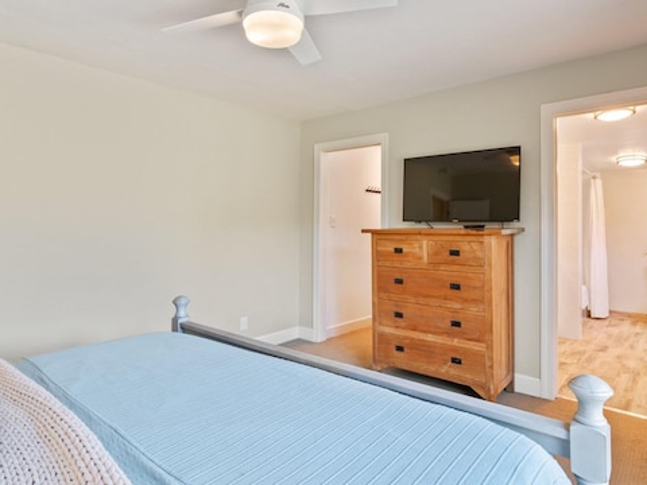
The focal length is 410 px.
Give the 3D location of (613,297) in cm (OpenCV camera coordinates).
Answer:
(421, 79, 574)

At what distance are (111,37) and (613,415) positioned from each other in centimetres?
386

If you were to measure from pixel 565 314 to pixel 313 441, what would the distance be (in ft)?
13.8

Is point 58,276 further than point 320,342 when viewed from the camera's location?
No

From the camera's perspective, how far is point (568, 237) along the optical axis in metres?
4.36

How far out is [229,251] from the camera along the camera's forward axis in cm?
377

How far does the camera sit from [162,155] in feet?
10.8

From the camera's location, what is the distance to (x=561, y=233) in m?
4.39

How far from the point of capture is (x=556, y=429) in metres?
1.01

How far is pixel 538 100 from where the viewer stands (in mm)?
2824

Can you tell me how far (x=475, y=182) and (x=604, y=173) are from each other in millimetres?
4121

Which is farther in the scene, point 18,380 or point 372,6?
point 372,6

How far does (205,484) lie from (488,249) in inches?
89.1

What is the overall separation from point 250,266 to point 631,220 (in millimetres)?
5382

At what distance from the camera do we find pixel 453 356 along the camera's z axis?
2.80 meters

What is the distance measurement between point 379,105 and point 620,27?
188 cm

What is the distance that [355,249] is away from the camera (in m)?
4.69

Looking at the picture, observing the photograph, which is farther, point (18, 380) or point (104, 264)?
point (104, 264)

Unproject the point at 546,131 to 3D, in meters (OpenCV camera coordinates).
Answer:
(1.56, -0.78, 2.78)

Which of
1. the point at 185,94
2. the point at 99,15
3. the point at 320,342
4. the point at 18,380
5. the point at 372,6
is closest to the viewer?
the point at 18,380

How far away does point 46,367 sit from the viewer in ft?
5.08

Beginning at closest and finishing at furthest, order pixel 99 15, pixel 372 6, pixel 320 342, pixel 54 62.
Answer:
pixel 372 6
pixel 99 15
pixel 54 62
pixel 320 342

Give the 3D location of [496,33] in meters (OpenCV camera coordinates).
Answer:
(1.00, -1.21, 2.31)
